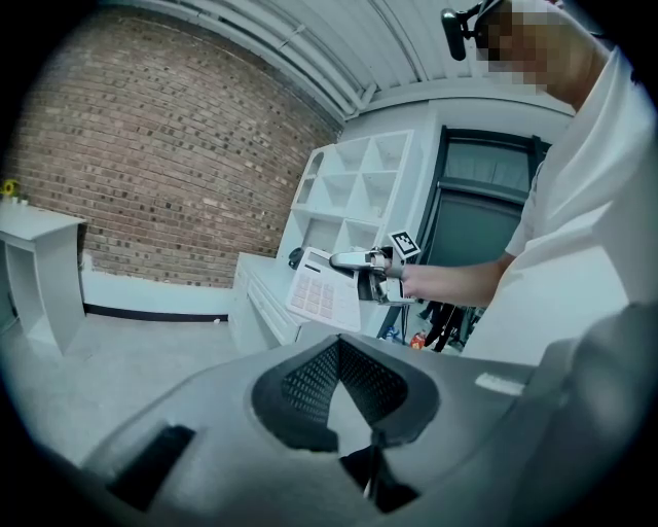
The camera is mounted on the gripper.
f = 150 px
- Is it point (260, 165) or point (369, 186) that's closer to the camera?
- point (369, 186)
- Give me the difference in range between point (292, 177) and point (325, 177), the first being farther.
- roughly 253 mm
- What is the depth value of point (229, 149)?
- roughly 981 mm
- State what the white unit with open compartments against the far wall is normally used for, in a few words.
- Storing or displaying items.
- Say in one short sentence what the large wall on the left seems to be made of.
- The wall seems to be made of brown bricks.
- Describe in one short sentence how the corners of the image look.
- The corners are dark, with the heavy black vignetting typical of a fisheye lens.
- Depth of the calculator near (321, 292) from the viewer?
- roughly 250 mm
